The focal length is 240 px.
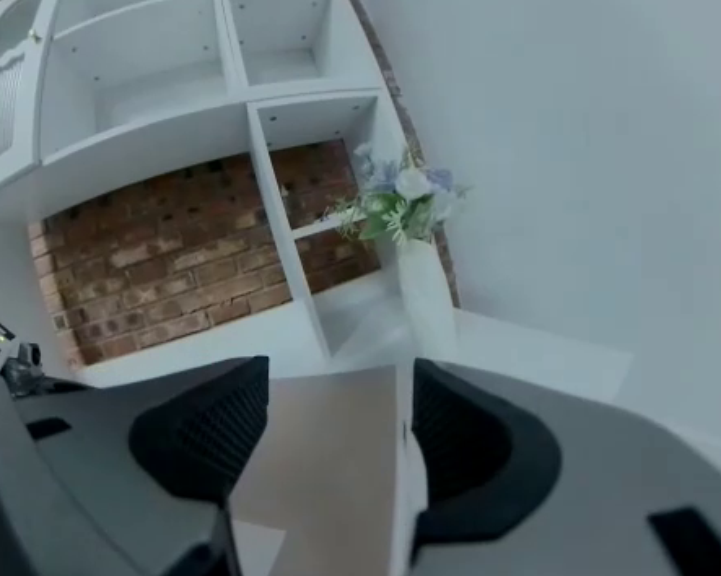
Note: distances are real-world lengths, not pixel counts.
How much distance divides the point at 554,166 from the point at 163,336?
1.08 meters

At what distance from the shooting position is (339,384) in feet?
1.01

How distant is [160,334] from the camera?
1.875ft

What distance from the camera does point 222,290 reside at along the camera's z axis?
0.62 meters

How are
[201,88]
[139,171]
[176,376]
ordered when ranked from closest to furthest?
[176,376], [139,171], [201,88]

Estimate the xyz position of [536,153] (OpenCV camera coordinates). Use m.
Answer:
(0.422, -0.292, 0.459)

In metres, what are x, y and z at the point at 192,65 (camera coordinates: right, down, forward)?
(-0.464, -0.602, 0.413)

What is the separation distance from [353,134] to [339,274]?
1.358 feet

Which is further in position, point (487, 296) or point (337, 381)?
point (487, 296)

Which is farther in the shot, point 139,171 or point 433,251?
point 139,171

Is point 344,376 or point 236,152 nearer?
point 344,376

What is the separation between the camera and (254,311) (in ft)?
2.20

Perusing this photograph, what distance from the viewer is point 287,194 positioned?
65.2 centimetres

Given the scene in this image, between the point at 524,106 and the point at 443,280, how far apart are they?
47.8 centimetres

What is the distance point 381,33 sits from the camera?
606 millimetres

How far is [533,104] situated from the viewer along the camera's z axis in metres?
0.40

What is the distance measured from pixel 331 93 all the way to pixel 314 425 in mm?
531

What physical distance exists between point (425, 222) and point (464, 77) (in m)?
0.55

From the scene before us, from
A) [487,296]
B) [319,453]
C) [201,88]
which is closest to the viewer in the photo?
[319,453]

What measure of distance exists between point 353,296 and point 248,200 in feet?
1.33

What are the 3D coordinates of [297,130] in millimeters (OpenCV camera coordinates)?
(-144, -360, 478)

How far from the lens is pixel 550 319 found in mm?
621

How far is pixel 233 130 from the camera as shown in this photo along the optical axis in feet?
1.32
